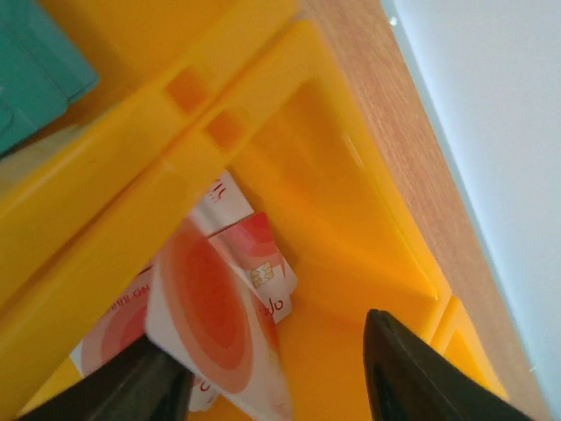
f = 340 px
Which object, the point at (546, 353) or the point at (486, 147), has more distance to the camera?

point at (546, 353)

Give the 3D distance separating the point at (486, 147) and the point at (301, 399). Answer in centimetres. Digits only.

24.6

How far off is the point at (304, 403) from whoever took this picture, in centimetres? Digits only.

13.4

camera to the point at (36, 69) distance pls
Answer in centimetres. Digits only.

9.6

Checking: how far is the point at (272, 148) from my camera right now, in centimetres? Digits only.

11.4

